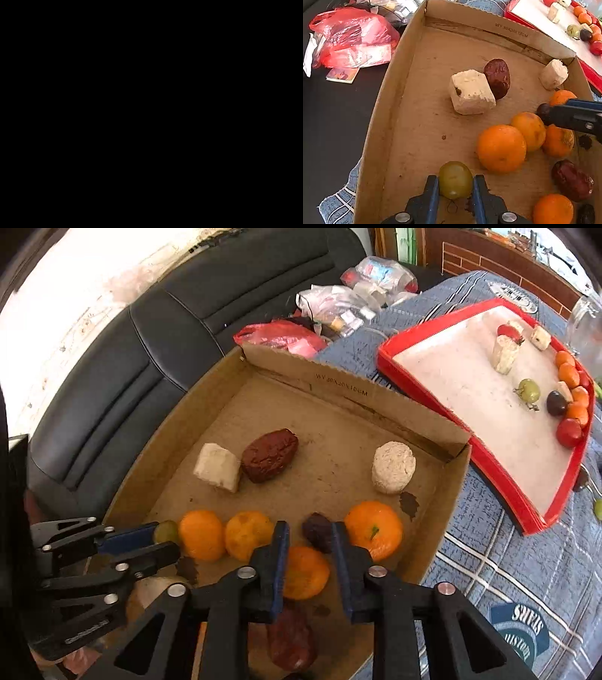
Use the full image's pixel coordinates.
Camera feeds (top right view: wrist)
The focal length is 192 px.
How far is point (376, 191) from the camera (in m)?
0.109
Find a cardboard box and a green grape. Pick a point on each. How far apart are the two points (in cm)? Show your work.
Cardboard box: at (409, 101), depth ≈ 15.1 cm
Green grape: at (455, 180), depth ≈ 11.5 cm
Difference across the image ≈ 6.6 cm
Depth difference = 15.1 - 11.5 = 3.6 cm
Distance = √(difference across the image² + depth difference²) = √(6.6² + 3.6²) = 7.5 cm
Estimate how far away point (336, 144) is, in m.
0.455
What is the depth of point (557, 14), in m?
0.270
